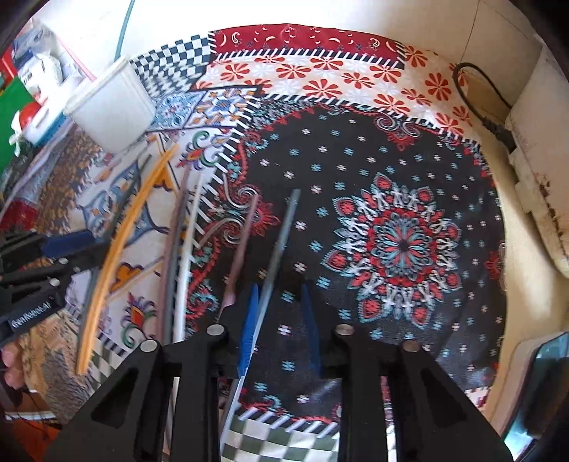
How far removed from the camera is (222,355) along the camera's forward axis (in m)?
0.069

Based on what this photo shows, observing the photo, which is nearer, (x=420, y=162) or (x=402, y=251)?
(x=402, y=251)

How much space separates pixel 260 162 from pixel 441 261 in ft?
0.494

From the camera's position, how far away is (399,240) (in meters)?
0.130

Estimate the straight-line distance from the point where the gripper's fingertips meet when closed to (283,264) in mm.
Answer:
19

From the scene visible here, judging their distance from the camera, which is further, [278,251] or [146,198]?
[146,198]

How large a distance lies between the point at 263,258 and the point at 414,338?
0.364 ft

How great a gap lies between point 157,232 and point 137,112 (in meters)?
0.144

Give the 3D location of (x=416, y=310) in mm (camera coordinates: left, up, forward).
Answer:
(-88, -48, 113)

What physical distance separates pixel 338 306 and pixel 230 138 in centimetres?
15.7

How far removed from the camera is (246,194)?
15.2 cm

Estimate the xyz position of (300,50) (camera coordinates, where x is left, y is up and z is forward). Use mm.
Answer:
(-29, 233, 204)

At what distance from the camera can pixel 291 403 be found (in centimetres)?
10.3

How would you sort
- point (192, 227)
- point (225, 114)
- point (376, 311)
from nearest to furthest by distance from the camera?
1. point (376, 311)
2. point (192, 227)
3. point (225, 114)

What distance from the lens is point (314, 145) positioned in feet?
0.529

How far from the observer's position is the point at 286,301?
12.6cm

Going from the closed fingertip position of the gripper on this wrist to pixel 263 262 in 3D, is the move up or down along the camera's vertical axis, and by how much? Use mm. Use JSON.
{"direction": "up", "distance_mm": 19}

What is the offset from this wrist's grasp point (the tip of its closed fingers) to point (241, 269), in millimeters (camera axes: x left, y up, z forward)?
(24, 15, 6)

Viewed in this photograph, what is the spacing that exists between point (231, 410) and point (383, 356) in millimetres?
104

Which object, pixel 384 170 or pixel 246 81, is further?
pixel 246 81

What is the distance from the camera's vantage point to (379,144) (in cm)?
15.7

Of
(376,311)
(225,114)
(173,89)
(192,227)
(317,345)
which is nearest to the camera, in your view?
(317,345)

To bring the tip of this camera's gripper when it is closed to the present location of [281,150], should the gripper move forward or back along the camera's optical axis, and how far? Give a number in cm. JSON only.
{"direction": "forward", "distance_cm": 3.4}

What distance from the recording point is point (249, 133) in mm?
174

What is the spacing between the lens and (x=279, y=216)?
0.144m

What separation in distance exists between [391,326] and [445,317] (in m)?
0.043

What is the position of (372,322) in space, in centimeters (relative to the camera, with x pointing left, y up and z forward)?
(-5.6, -5.2, 11.5)
